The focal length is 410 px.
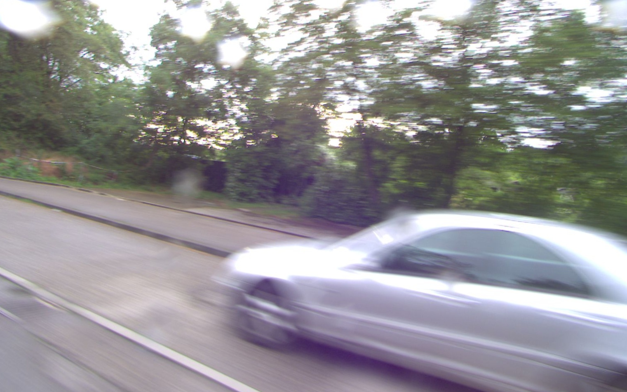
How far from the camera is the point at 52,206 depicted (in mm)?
10074

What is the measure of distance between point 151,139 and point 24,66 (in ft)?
21.7

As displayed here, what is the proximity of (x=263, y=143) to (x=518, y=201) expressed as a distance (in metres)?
11.6

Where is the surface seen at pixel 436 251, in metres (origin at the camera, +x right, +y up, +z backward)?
(1.36, -0.59, -4.52)

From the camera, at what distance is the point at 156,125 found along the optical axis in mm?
21129

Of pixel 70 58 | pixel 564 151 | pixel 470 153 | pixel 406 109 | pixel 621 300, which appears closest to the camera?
pixel 621 300

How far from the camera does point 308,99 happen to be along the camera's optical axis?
12494 millimetres

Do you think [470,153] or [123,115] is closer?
[470,153]

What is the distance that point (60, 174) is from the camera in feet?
64.5

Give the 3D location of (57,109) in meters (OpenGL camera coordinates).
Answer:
(-12.52, 4.07, -19.83)

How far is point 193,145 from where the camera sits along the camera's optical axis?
23.0 meters

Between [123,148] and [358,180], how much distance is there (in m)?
14.7

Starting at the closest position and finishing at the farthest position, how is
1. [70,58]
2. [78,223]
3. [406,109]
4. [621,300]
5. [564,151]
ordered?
1. [621,300]
2. [78,223]
3. [406,109]
4. [564,151]
5. [70,58]

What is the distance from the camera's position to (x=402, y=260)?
12.1ft

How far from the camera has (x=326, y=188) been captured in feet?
58.0

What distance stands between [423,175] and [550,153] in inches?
162

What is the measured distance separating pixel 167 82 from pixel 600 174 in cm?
1674

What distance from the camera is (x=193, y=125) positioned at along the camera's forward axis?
25406 millimetres

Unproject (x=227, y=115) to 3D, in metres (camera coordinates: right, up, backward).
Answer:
(-4.51, 4.06, -21.15)

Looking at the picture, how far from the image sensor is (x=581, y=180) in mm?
14169

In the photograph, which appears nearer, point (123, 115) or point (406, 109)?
point (406, 109)

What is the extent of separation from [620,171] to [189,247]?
1235 cm

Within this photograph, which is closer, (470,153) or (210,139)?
(470,153)
